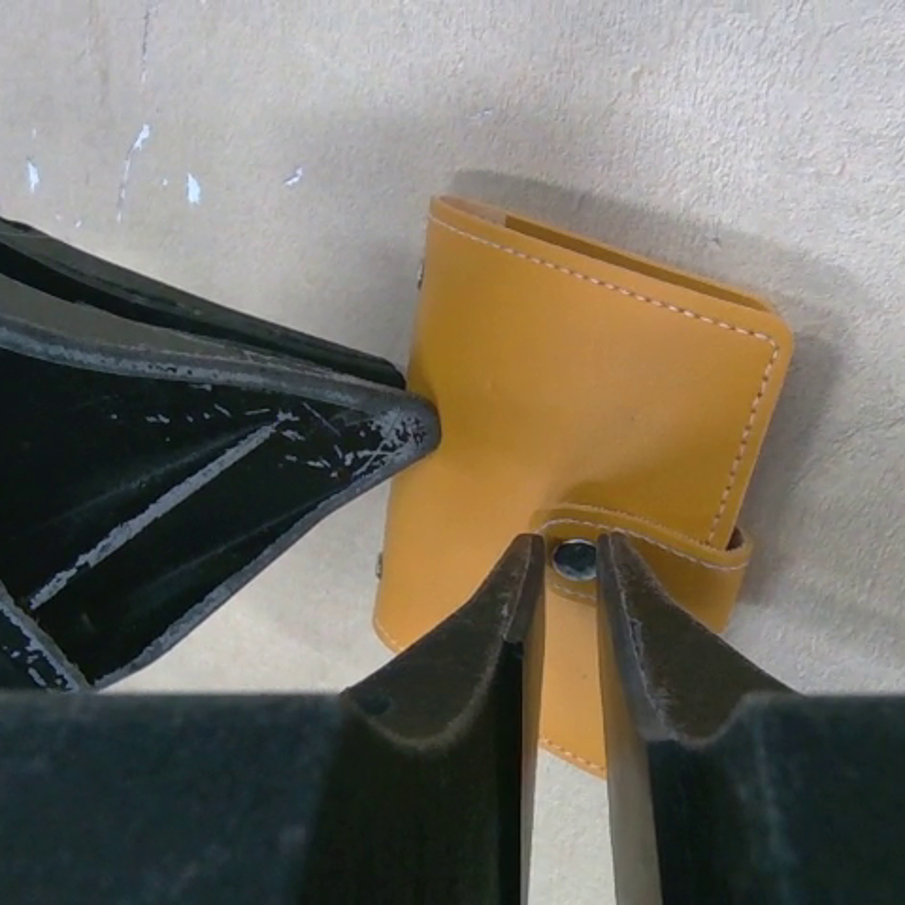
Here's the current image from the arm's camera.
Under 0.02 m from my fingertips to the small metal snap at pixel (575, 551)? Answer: Yes.
